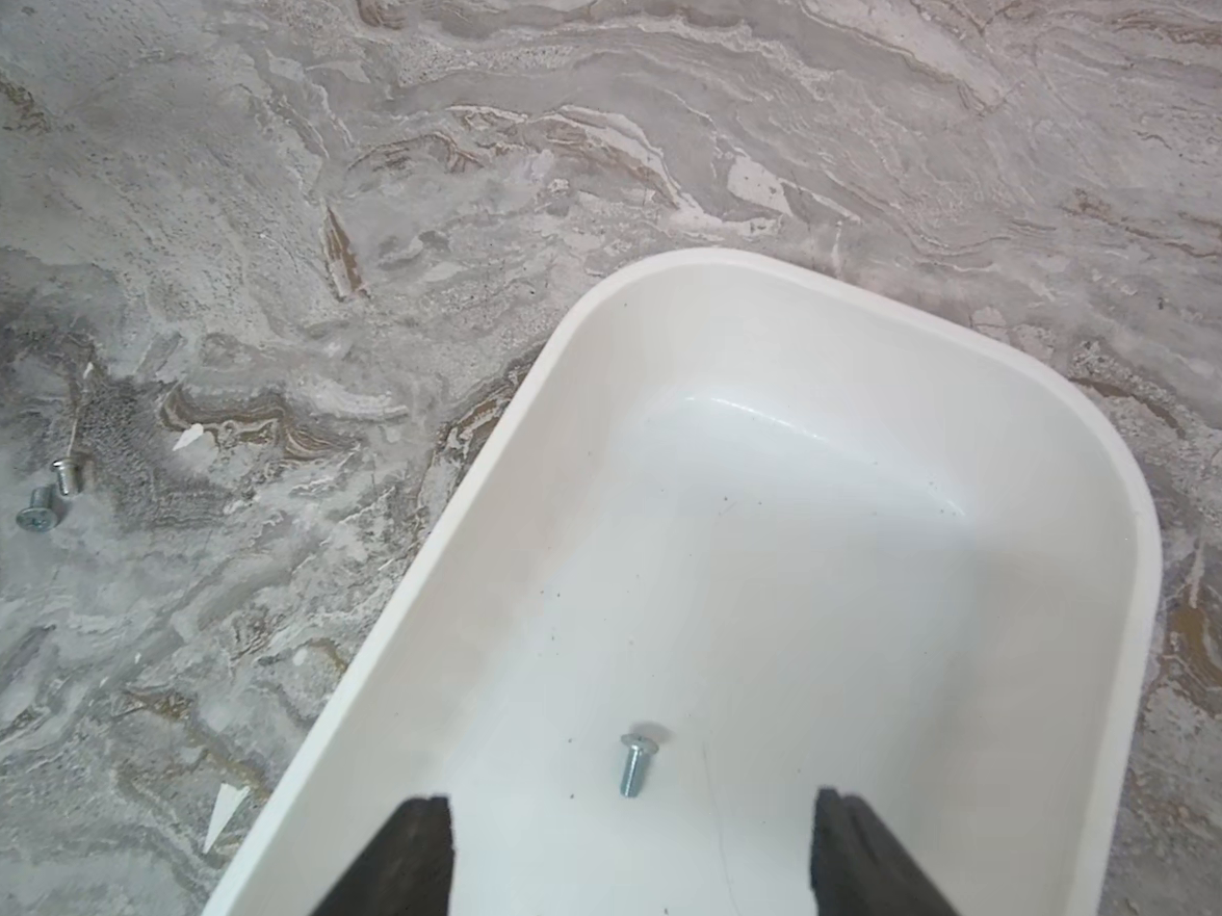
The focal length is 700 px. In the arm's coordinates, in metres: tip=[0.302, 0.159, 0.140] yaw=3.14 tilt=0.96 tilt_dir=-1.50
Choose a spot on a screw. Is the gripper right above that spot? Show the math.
Screw: pixel (639, 743)
Going straight down, the gripper lands at: (680, 832)
Gap right in the picture ≈ -0.012 m
Gap up in the picture ≈ 0.023 m
Picture right, in the arm's axes = (cos(yaw), sin(yaw)) = (cos(3.14), sin(3.14)) = (-1.000, 0.002)
Picture up, in the arm's axes = (-sin(yaw), cos(yaw)) = (-0.002, -1.000)
Move = gap right × picture right + gap up × picture up = -0.012 × (-1.000, 0.002) + 0.023 × (-0.002, -1.000) = (0.012, -0.023) m
Goal = tip + move = (0.302, 0.159) + (0.012, -0.023) = (0.314, 0.136) m
Length of the move = √(0.012² + (-0.023)²) = 0.026 m
Lined up (within 0.02 m)? 0.026 ≥ 0.02, so no
